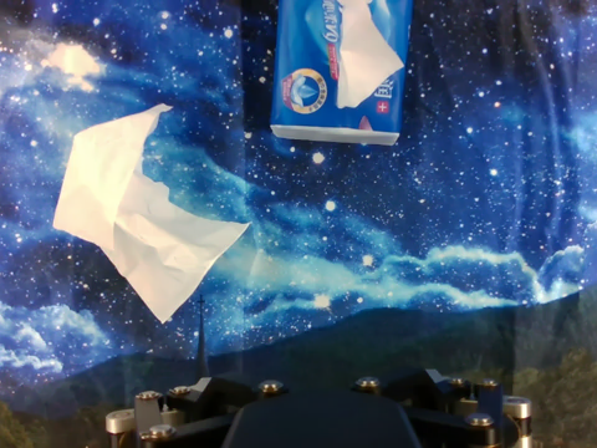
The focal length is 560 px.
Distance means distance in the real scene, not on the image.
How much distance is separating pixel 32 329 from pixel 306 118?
26.9 cm

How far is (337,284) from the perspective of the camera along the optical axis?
44.1 centimetres

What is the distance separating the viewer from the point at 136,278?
44.1cm

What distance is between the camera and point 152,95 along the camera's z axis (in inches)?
17.49

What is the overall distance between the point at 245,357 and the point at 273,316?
0.039 meters

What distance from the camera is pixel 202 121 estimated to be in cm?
44.3

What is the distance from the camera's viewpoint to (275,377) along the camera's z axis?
44.3 centimetres

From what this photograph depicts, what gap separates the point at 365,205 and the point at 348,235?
2.7 centimetres

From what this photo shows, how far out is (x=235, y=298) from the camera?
1.455 feet

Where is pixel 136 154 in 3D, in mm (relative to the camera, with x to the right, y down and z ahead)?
(-114, -48, 401)

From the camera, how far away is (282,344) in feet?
1.451

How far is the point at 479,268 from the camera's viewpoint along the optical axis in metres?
0.436

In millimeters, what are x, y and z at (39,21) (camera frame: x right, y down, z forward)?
(-200, -156, 447)

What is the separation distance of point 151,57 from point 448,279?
28.9cm

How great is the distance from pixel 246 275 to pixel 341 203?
0.307ft

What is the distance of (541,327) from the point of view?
0.435 meters

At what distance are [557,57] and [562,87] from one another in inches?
0.92

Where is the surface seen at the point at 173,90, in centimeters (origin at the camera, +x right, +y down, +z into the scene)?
(-9.7, -10.4, 44.4)
